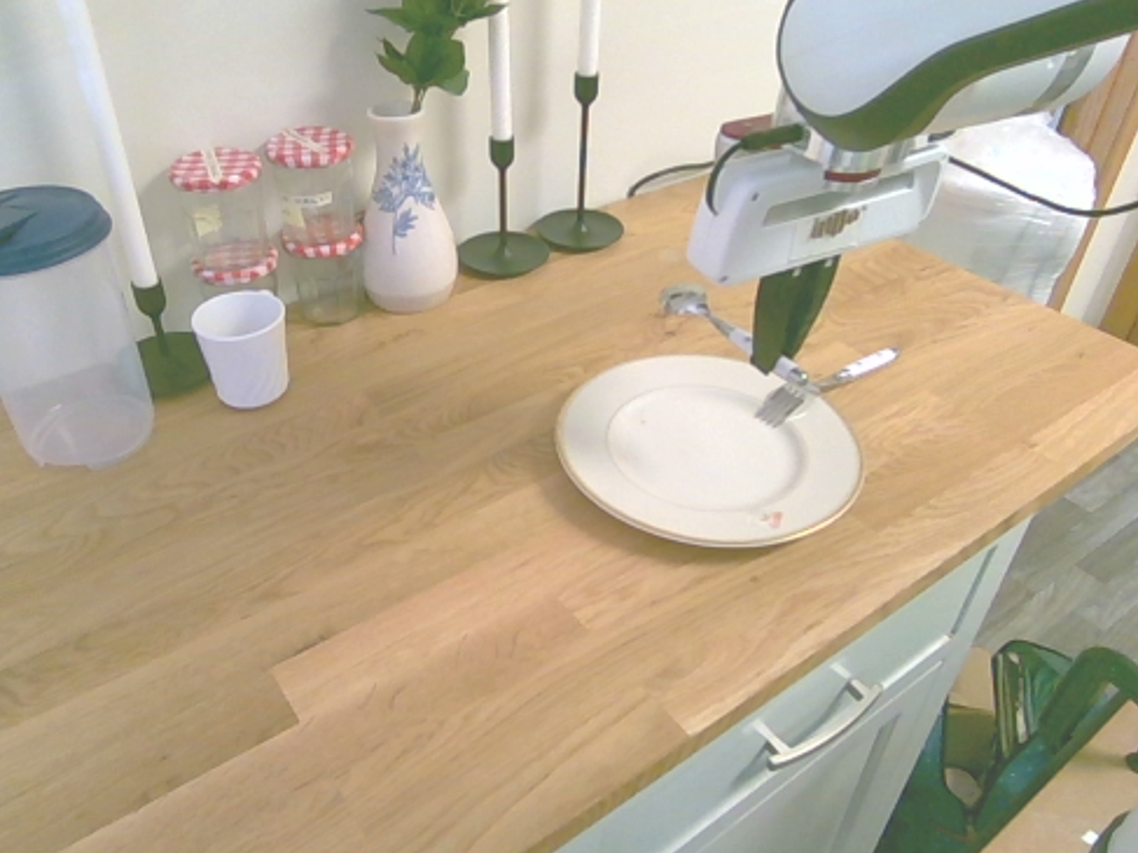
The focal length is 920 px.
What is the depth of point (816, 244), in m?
0.609
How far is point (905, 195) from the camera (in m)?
0.627
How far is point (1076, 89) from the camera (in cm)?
46.0
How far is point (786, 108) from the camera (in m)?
0.564
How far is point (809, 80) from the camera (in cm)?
43.8
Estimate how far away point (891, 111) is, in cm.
41.5
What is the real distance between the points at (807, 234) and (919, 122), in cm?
18.6
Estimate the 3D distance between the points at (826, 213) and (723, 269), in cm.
8.4
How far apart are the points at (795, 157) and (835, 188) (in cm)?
4.0
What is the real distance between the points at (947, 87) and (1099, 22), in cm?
6.1
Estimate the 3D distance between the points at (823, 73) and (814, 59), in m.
0.008
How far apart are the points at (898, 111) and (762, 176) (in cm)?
14.0
